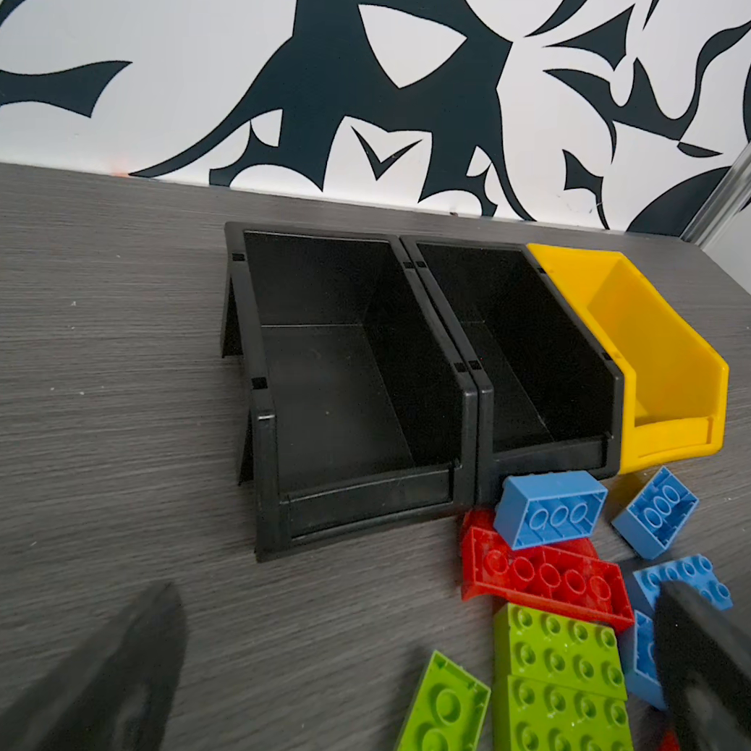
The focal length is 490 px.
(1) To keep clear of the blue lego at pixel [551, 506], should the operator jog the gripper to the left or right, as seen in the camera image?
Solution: left
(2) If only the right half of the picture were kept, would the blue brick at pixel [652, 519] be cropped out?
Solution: no
